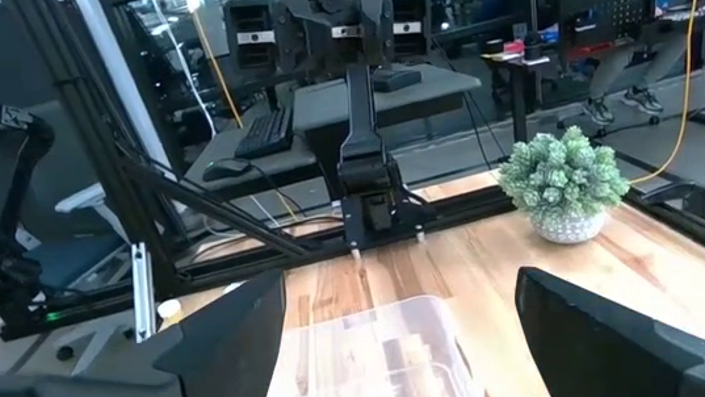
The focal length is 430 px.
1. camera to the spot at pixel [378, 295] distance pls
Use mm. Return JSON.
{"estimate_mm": 565}
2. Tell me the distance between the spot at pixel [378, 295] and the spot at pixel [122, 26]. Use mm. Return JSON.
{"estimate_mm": 3558}
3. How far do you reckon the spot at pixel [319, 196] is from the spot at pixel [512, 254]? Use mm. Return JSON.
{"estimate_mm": 572}
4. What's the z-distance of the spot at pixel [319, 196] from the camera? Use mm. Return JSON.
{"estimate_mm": 1055}
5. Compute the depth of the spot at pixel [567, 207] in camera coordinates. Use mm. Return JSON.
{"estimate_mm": 506}
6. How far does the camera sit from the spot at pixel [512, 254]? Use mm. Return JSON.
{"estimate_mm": 575}
